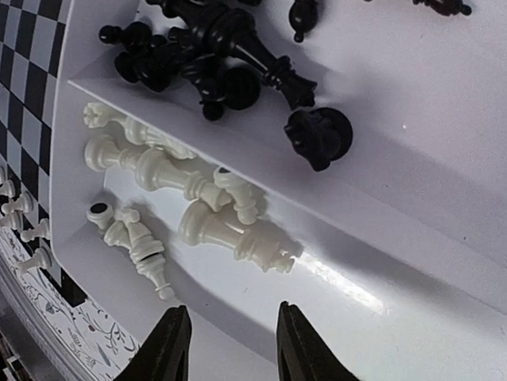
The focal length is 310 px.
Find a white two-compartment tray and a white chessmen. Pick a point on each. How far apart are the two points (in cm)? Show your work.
White two-compartment tray: pixel (419, 196), depth ~ 8.8 cm
White chessmen: pixel (201, 225), depth ~ 11.9 cm
Offset across the image ~ 7.4 cm
Depth offset = 11.9 - 8.8 = 3.1 cm
Distance = sqrt(offset across the image**2 + depth offset**2) = sqrt(7.4**2 + 3.1**2) = 8.0 cm
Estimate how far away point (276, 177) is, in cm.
8.9
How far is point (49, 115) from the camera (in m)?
0.166
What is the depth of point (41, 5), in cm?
15.6
